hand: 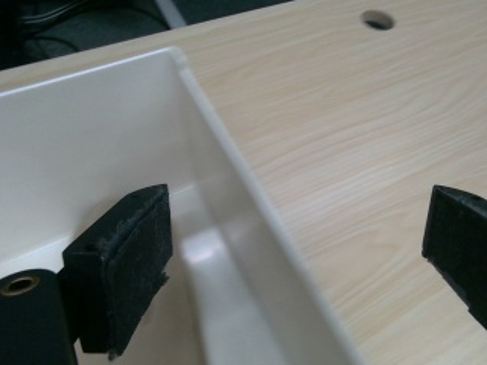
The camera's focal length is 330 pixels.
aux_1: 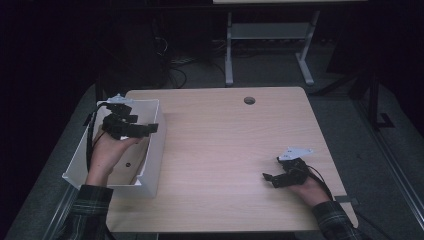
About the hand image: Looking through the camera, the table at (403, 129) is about 358 millimetres away.
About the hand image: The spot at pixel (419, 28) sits 449 millimetres from the camera.
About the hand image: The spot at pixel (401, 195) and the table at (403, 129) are 86 millimetres apart.
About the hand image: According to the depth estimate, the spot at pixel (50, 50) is 1461 millimetres from the camera.
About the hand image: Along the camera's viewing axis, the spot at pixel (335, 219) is 303 millimetres out.
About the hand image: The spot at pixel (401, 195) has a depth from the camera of 317 millimetres.
